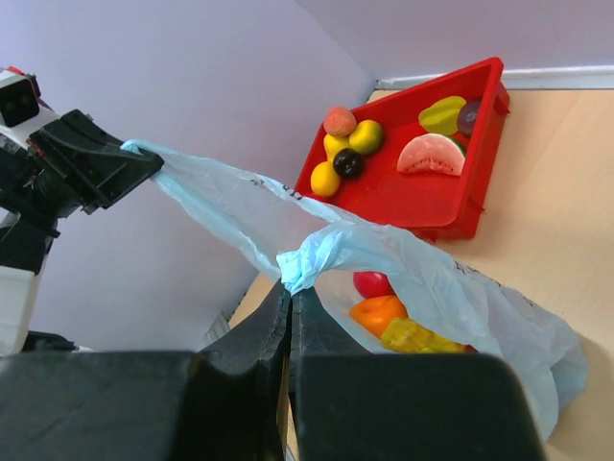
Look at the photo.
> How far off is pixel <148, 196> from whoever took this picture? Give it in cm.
85.6
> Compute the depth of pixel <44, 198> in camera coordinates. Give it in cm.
44.3
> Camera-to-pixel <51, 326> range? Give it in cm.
85.7
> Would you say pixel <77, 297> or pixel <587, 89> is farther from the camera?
pixel <77, 297>
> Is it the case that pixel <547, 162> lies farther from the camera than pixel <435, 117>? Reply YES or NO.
NO
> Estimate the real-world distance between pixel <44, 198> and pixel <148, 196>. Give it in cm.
41.9
